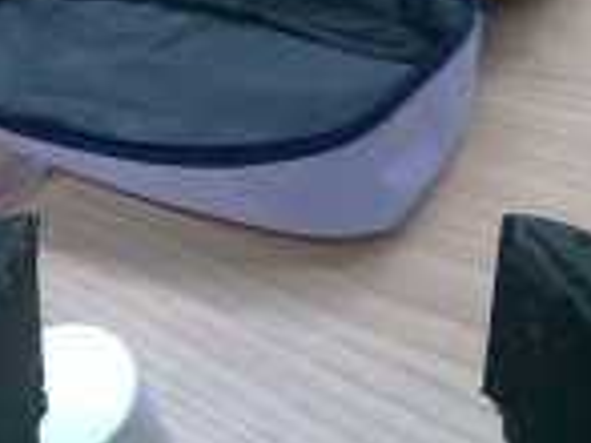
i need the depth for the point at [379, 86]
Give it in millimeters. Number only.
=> 296
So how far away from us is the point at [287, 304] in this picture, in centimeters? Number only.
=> 25.3
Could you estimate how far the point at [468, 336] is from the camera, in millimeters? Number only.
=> 238
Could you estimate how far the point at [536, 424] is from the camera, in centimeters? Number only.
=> 9.3
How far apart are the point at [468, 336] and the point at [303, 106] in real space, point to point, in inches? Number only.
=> 3.8
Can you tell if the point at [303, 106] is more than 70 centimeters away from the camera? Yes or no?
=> No.
